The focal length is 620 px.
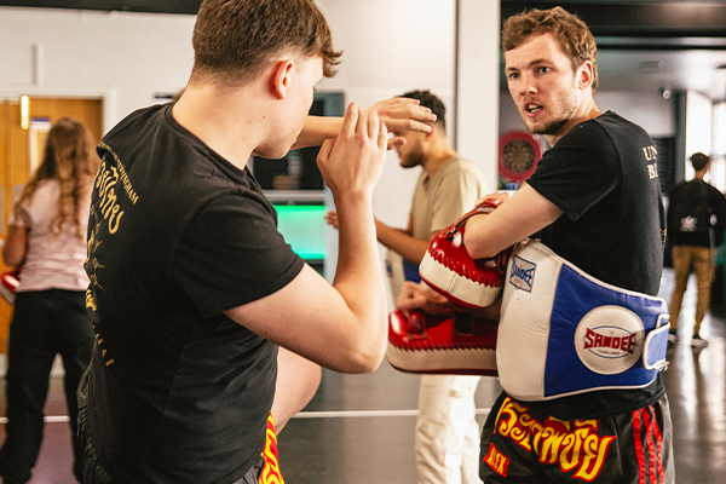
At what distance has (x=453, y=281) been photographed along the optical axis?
57.6 inches

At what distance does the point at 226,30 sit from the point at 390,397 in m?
3.70

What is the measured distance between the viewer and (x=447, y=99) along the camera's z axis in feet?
17.0

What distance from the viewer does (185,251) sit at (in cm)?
80

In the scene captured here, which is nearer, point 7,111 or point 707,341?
point 7,111

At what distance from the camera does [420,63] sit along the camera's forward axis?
5199mm

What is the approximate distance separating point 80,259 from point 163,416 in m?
2.18

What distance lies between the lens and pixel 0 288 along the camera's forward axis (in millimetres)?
3127

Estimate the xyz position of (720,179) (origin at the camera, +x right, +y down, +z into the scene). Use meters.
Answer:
(7.11, -1.24, 12.41)

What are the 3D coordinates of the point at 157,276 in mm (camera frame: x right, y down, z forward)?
(-273, 46, 831)

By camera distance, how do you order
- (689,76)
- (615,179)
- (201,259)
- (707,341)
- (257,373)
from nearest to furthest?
(201,259), (257,373), (615,179), (707,341), (689,76)

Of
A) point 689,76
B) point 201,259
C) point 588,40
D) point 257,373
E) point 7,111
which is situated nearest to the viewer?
point 201,259

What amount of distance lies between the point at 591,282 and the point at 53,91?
4993mm

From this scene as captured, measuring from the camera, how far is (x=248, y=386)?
940 millimetres

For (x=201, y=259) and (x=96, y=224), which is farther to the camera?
(x=96, y=224)

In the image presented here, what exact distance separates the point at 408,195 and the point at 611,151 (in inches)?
155

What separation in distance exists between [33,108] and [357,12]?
2787 mm

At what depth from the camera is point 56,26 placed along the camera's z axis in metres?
4.99

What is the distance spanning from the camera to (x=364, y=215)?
956 millimetres

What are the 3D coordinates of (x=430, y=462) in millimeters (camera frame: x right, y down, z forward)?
(254, 834, 2357)

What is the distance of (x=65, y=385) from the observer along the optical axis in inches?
111

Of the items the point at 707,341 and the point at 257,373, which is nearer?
the point at 257,373

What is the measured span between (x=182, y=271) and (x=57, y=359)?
16.1 feet
